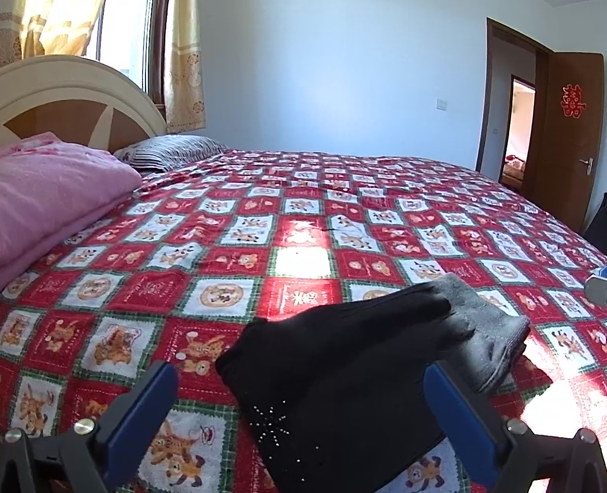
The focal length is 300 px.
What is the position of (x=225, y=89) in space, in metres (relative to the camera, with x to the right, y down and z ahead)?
(-0.624, -1.305, 2.137)

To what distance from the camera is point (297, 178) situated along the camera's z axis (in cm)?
91.7

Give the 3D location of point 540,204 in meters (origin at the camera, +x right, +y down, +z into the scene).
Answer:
(2.404, -0.507, 2.292)

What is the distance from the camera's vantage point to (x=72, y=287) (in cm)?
32.7

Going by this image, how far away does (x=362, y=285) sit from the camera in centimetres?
37.5

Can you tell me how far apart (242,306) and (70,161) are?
1.808ft

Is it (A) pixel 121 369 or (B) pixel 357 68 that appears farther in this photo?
(B) pixel 357 68

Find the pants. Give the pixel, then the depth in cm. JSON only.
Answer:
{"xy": [347, 384], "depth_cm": 21.0}

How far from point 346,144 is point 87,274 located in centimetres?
228.8

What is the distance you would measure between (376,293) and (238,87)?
232.4cm

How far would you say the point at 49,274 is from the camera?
13.75 inches

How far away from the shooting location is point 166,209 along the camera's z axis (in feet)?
2.045

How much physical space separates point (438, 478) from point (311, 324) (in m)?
0.170

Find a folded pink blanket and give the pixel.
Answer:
(22, 209)

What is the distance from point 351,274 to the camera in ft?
1.301

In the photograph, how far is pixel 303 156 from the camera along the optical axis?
1.381 metres

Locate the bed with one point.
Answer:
[565,257]

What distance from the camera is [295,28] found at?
1.918 meters

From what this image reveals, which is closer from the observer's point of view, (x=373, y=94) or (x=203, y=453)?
(x=203, y=453)
